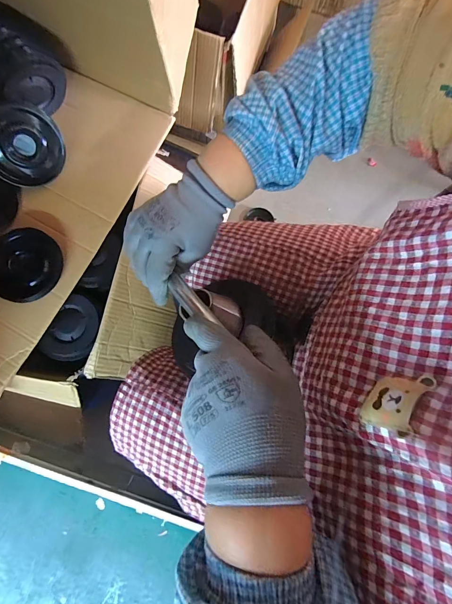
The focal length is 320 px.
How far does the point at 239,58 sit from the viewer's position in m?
0.997

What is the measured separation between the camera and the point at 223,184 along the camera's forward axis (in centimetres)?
30.7

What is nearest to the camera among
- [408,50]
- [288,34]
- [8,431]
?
[408,50]

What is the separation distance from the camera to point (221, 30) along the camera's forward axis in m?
1.018

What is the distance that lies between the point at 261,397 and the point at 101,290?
18.25 inches

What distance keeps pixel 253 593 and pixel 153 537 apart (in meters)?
0.362

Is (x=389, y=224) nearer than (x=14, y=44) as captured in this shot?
Yes

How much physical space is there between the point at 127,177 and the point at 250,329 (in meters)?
0.433

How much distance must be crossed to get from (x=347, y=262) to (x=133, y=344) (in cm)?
38.1

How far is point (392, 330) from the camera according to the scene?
24.0cm

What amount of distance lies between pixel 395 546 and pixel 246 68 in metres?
1.231

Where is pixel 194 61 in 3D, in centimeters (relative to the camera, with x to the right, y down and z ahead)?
(-7.1, -52.3, 66.8)

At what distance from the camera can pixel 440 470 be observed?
0.174 m

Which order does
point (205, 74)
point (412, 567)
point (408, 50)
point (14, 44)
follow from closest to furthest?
point (412, 567)
point (408, 50)
point (14, 44)
point (205, 74)

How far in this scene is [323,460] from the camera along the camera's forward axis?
0.873 feet

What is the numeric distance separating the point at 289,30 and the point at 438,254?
1.340 m

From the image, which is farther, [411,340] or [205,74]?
[205,74]

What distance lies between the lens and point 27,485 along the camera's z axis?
0.451 metres

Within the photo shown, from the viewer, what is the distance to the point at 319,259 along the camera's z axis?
1.390 feet

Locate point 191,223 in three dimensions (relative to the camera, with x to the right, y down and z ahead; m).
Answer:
(-0.036, -0.079, 0.310)

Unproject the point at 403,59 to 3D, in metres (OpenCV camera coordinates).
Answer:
(0.133, -0.185, 0.246)

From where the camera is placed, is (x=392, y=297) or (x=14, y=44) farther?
(x=14, y=44)

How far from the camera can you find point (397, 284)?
9.81 inches
